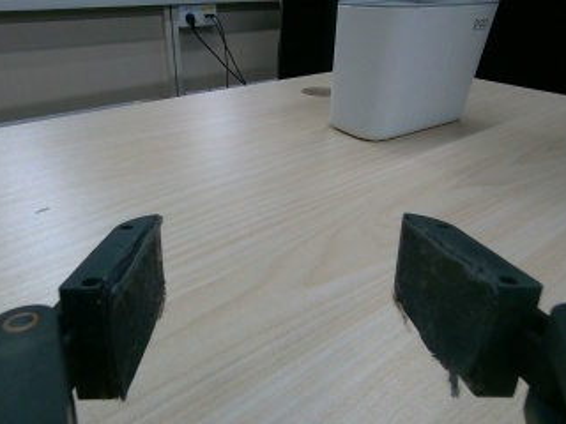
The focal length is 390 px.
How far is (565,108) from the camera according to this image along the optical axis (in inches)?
18.40

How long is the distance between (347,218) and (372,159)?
3.82 inches

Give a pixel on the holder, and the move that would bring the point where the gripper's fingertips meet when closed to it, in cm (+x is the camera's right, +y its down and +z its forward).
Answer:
(409, 68), offset (10.5, -12.8, 21.5)

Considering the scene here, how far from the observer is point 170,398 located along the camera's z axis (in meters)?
0.136

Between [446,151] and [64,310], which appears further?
[446,151]

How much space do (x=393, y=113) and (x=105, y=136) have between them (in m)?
0.265

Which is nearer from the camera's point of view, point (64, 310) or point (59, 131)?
point (64, 310)

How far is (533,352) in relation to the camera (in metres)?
0.068

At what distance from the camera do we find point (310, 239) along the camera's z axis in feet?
0.738

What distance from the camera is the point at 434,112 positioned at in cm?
38.0

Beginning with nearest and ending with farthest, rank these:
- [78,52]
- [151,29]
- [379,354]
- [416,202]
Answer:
1. [379,354]
2. [416,202]
3. [78,52]
4. [151,29]

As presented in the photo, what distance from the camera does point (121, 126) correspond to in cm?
37.6

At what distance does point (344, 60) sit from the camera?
1.126ft

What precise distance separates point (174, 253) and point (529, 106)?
0.463m

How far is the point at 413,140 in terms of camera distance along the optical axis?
1.207 feet

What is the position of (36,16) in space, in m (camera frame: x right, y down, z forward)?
(-0.798, -0.634, 1.171)

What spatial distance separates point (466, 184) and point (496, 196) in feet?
0.072

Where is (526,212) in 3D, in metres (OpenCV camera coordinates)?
(0.159, 0.001, 0.264)
